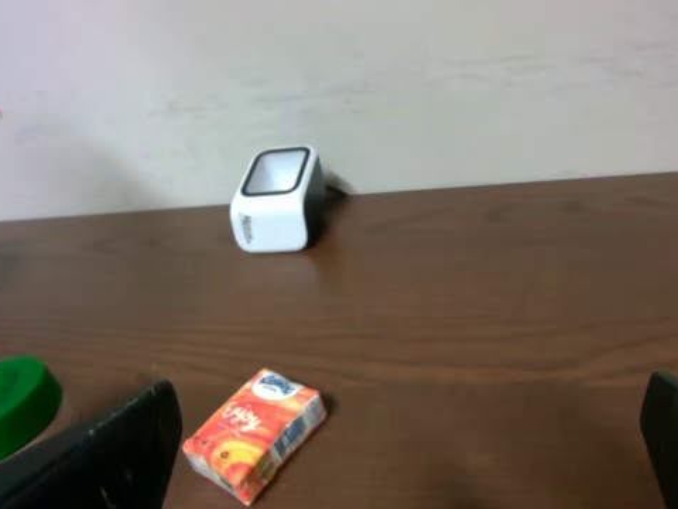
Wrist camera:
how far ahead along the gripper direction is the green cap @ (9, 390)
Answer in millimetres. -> ~128 mm.
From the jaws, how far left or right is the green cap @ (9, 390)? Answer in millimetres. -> Left 225 mm.
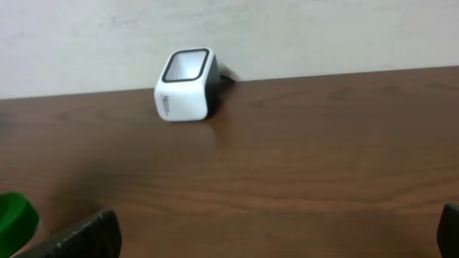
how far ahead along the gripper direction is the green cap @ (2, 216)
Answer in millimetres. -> ~128 mm.
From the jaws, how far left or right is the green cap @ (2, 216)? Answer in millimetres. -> Left 225 mm.
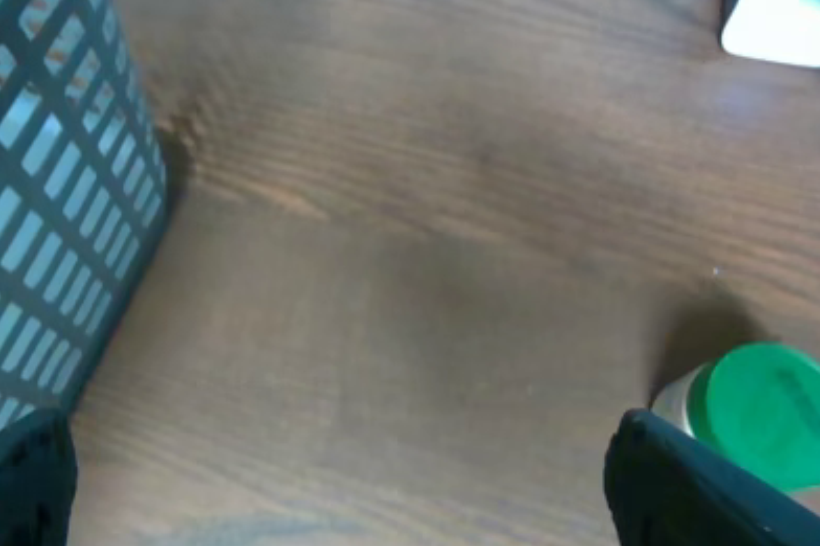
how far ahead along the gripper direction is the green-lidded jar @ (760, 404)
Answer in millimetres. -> ~175 mm.
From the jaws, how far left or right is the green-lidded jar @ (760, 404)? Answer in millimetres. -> Right 201 mm.
